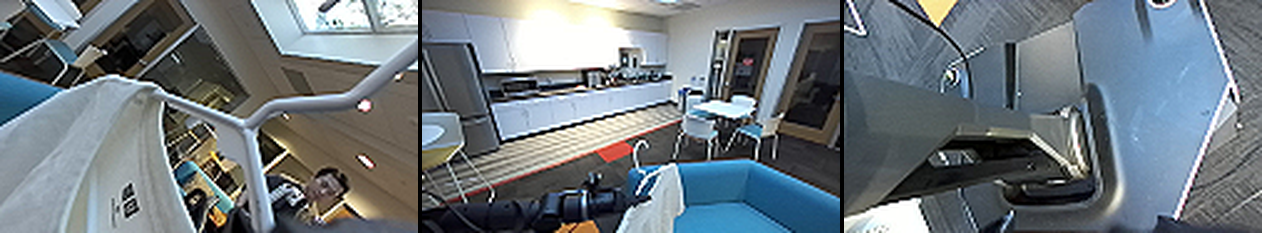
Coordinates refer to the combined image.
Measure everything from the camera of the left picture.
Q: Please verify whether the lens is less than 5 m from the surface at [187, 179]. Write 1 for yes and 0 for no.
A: 1
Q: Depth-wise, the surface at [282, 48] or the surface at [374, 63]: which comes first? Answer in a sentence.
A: The surface at [374, 63] is closer to the camera.
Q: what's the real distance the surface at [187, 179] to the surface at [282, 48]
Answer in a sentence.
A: That's roughly 2.52 m.
